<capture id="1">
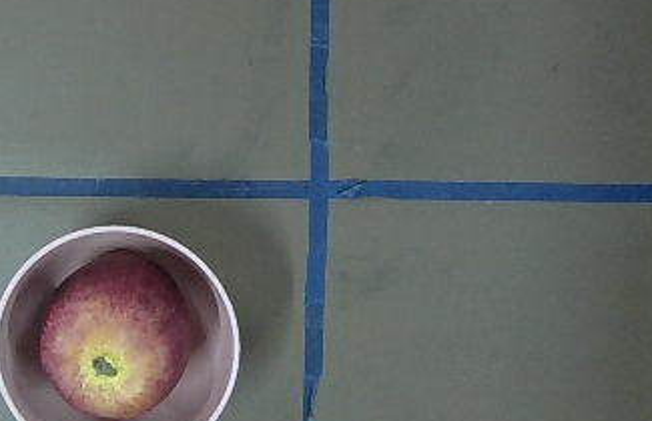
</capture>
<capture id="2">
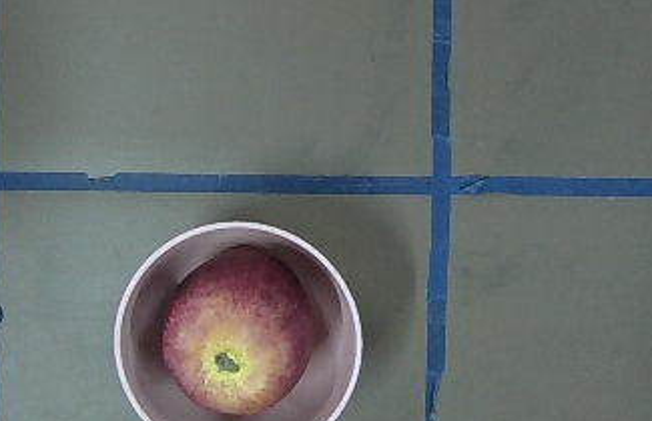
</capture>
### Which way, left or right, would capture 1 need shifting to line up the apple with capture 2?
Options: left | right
right

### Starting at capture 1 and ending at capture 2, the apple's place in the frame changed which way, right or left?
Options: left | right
right

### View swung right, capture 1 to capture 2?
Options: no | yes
no

